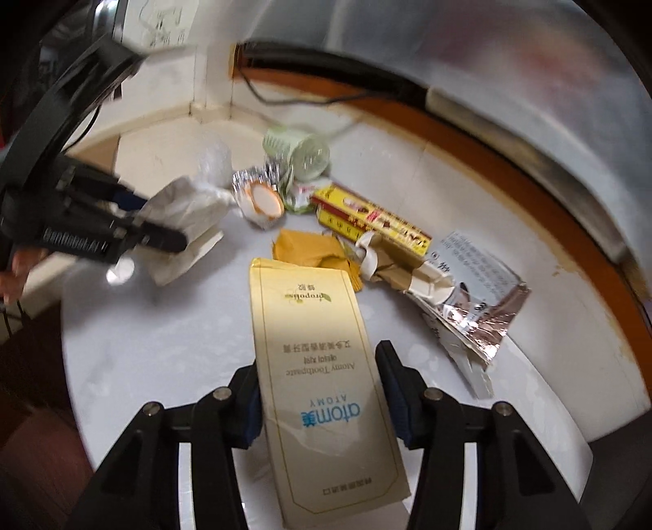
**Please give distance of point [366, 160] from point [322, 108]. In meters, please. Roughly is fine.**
0.11 m

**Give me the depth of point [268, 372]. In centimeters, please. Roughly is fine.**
Its depth is about 8 cm.

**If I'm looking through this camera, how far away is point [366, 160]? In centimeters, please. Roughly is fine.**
29 cm, roughly.

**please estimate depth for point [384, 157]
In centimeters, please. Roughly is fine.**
27 cm, roughly.

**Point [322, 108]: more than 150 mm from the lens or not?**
yes

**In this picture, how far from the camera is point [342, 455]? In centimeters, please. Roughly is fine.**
Somewhere near 7 cm.

